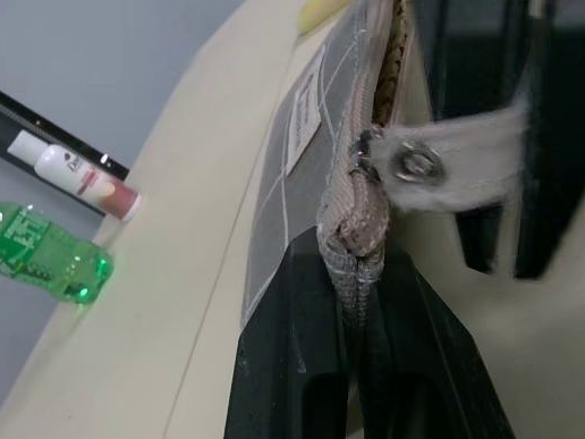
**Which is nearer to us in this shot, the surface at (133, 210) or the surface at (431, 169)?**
surface at (431, 169)

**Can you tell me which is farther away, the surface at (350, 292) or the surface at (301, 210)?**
surface at (301, 210)

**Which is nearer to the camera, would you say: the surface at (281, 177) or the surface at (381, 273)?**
surface at (381, 273)

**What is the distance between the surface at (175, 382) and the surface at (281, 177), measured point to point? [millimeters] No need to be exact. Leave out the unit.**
130

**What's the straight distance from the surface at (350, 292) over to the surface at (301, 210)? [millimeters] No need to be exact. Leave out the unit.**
70

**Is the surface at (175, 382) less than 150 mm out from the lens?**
No.

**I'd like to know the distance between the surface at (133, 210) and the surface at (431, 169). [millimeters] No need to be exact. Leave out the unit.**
482

